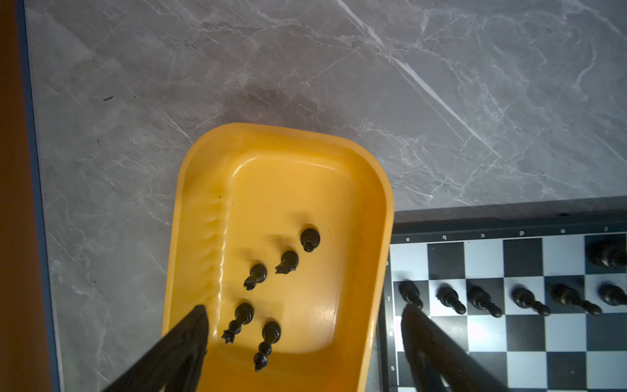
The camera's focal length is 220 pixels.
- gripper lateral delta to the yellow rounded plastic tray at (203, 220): left: 0.091 m
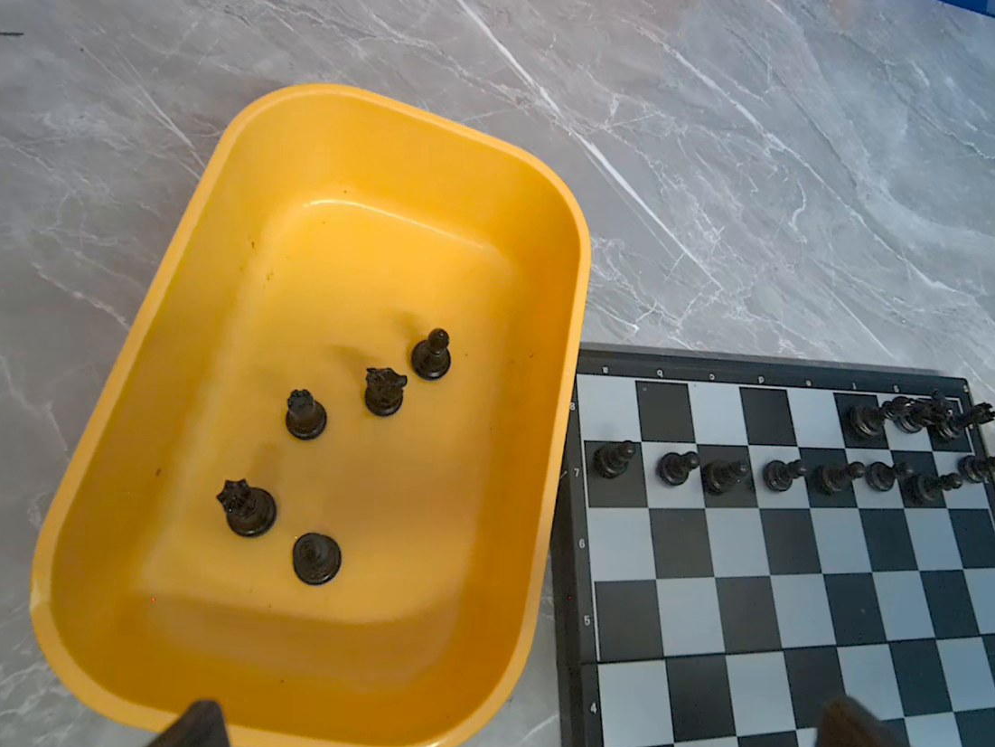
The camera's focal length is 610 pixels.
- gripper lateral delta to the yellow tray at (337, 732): left: 0.061 m
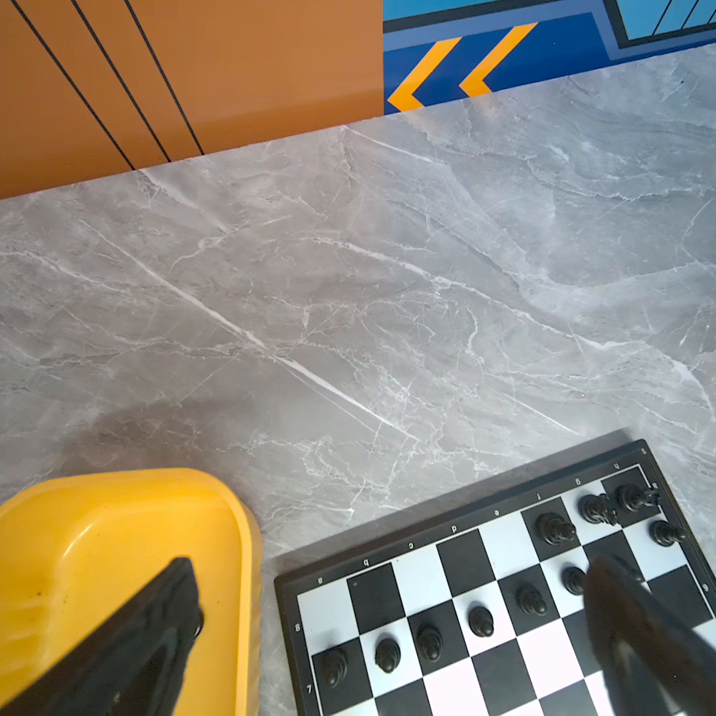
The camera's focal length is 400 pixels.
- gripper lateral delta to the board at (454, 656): right: 0.040 m
